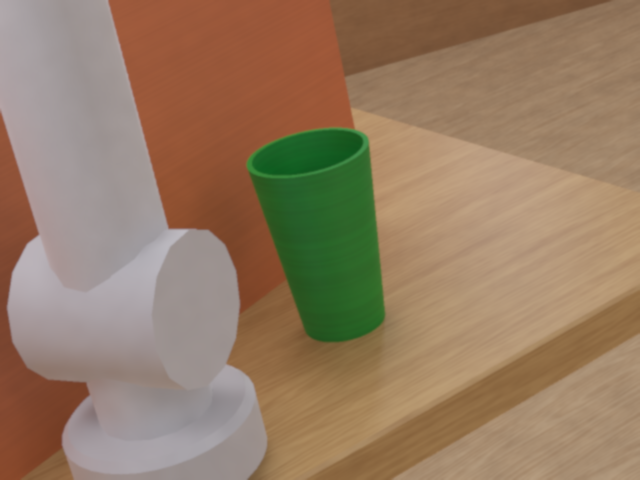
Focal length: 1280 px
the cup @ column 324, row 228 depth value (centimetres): 68.2
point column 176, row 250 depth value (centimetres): 56.8
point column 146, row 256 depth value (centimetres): 56.5
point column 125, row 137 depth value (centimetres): 55.2
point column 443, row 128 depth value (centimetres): 304.6
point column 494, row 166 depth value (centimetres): 90.0
